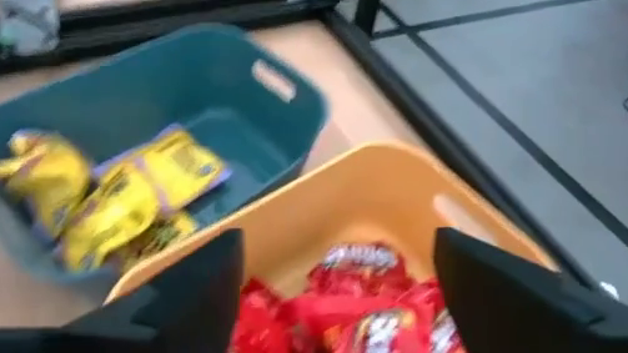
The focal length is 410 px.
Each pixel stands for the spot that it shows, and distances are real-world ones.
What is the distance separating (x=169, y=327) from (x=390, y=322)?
161 mm

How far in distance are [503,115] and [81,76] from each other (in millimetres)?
1832

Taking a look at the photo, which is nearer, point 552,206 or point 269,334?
point 269,334

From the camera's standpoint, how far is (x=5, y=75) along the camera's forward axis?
14.66 inches

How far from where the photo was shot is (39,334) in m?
0.04

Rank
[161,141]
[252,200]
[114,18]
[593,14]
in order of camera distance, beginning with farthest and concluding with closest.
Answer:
1. [593,14]
2. [114,18]
3. [161,141]
4. [252,200]

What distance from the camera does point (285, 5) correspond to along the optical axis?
47.1 centimetres

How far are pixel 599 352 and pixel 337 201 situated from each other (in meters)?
0.21

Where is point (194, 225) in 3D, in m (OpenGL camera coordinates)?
(-0.084, -0.034, -0.284)

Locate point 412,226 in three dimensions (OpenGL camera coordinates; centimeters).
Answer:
(6.7, -3.4, -28.0)

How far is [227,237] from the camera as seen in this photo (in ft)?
0.32

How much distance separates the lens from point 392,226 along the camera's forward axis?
0.29m

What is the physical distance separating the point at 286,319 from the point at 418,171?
122 mm

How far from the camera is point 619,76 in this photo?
6.890 feet

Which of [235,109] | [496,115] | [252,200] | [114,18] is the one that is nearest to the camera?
[252,200]

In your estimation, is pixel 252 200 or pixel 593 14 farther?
pixel 593 14

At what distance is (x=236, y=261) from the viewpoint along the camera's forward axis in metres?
0.10

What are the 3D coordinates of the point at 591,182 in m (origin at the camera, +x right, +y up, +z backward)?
(1.062, -0.024, -1.580)

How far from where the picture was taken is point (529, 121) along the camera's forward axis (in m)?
1.79

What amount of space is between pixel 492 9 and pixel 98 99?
8.764 ft

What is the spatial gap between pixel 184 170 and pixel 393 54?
6.260 ft

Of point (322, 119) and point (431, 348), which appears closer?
point (431, 348)

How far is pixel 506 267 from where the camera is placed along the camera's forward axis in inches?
3.24
